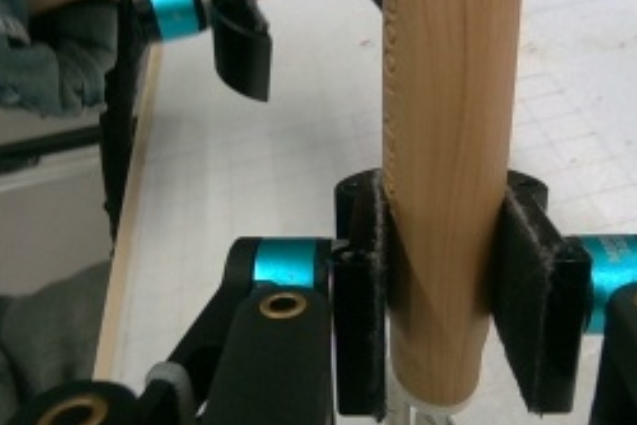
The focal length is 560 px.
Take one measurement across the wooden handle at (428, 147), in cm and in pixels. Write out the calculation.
Real size ≈ 1.9 cm
Edge pixels: (384, 147), (507, 149)
Size in pixels = √((507 − 384)² + (149 − 147)²) = 123 px
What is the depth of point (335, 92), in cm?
34.3
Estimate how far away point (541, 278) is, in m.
0.07
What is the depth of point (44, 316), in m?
0.34
